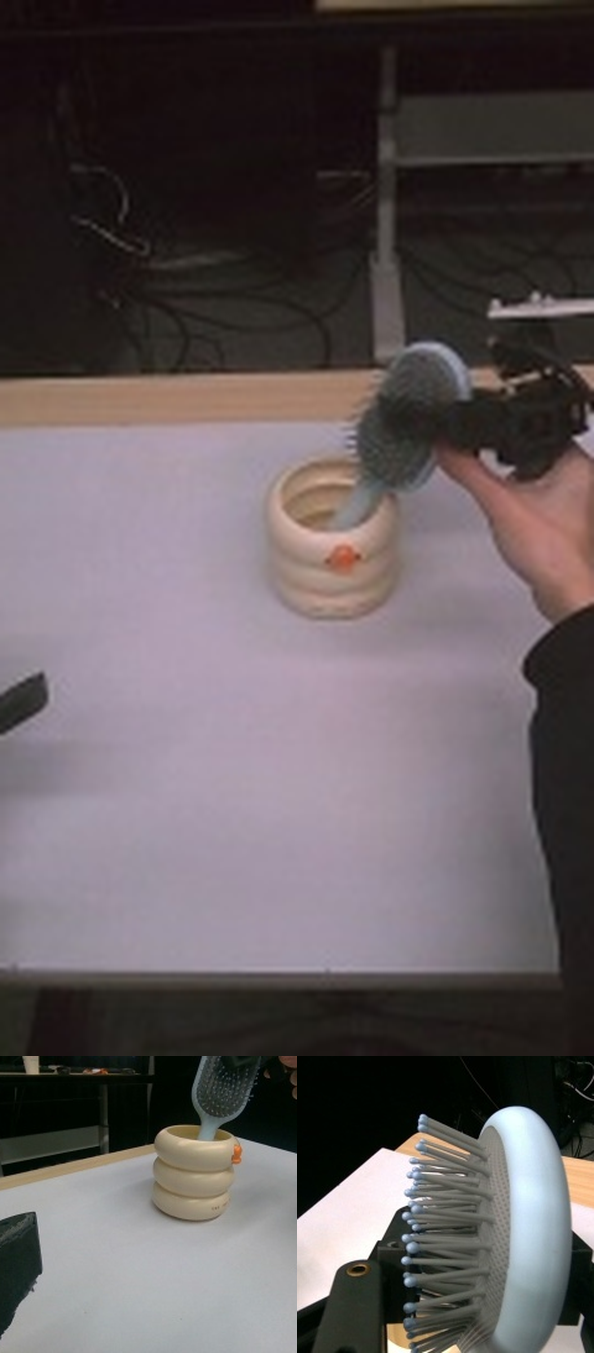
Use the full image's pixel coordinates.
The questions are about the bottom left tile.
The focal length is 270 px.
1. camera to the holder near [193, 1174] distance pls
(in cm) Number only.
30.2
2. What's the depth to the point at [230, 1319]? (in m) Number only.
0.212
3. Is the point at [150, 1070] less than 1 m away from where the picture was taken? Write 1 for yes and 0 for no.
0
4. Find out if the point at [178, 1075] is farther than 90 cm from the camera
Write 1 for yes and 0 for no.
1
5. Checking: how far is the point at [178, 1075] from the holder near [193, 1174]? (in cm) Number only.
134.8
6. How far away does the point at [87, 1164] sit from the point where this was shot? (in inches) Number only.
21.3
